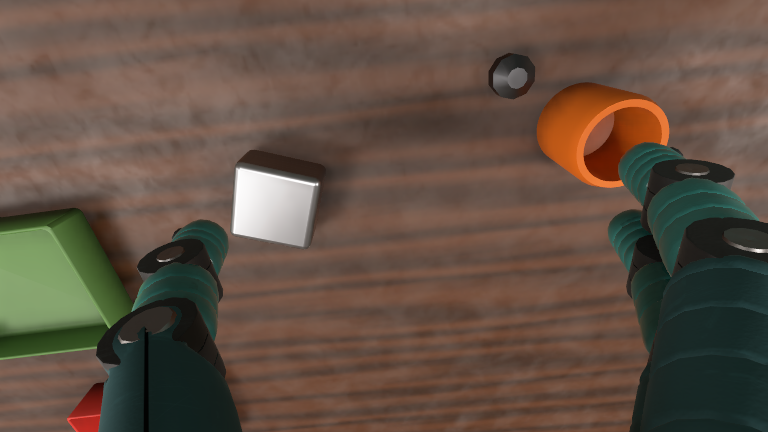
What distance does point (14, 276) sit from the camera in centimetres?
48.4

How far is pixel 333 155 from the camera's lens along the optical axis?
426 mm

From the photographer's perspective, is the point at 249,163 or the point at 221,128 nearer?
the point at 249,163

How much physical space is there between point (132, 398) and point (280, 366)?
22.19 inches

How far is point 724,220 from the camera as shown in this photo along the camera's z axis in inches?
2.74

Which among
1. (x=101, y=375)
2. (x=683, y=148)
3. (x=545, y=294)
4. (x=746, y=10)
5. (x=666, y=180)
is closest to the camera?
(x=666, y=180)

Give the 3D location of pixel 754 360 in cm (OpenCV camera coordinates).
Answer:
(4.4, 1.7, 4.4)

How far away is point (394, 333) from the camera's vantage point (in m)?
0.551

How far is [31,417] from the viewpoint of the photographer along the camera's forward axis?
61.4 centimetres

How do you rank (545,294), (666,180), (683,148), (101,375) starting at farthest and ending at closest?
1. (101,375)
2. (545,294)
3. (683,148)
4. (666,180)

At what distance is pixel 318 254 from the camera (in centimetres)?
48.6

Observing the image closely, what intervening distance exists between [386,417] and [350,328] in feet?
0.686

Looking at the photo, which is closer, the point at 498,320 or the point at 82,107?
the point at 82,107

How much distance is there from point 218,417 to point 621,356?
684mm

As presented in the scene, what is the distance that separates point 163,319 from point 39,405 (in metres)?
0.783

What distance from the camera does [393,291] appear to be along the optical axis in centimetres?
51.6

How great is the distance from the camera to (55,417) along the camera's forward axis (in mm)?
616

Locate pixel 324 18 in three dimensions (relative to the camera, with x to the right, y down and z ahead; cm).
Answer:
(-5.8, -19.3, 36.4)

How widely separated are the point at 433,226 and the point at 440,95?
16.0 centimetres

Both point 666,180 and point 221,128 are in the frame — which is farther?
point 221,128

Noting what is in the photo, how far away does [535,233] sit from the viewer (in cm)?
48.0

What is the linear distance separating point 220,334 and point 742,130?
71.3cm

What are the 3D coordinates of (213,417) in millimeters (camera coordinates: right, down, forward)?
(-28, 34, 62)
